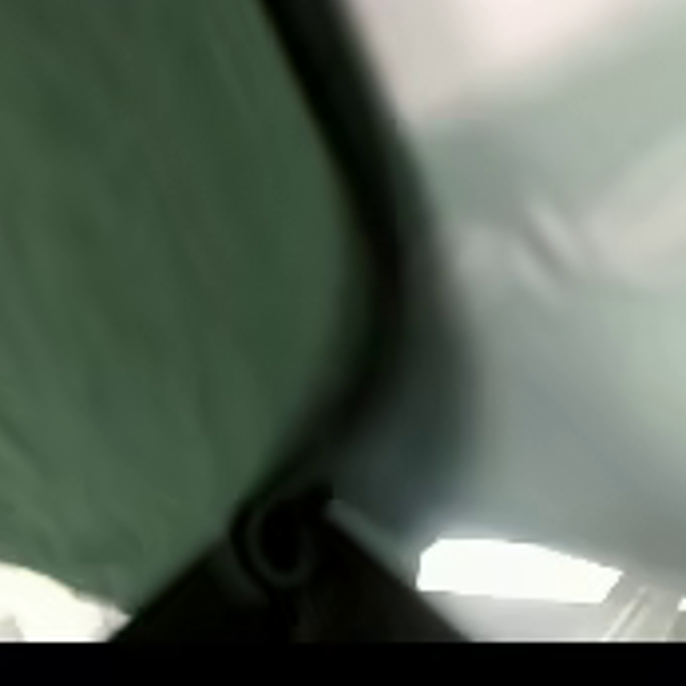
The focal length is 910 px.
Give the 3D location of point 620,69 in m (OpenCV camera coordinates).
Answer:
(0.033, -0.033, 0.112)

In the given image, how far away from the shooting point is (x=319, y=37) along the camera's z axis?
13.7cm

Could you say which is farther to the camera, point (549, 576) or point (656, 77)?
point (549, 576)

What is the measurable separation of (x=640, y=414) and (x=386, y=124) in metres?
0.056

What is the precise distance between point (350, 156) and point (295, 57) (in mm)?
17

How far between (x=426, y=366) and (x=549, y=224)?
0.120ft

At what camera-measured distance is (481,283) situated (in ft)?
0.456

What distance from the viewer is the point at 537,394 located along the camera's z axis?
0.465 feet

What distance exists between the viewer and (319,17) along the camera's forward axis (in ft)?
0.445

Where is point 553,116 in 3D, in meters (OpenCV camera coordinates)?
(0.027, -0.029, 0.120)

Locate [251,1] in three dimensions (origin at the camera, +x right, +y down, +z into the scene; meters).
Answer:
(-0.014, -0.053, 0.140)

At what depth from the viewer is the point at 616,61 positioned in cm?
11.2

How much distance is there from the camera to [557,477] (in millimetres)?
146

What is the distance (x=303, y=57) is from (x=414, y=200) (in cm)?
2.8

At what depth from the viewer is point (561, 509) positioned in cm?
14.9

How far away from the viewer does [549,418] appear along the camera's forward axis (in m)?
0.142

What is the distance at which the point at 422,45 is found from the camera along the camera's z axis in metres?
0.128

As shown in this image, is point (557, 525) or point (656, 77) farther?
point (557, 525)

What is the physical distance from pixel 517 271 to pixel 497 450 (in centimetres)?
3.3

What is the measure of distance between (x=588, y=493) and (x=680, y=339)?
33 mm
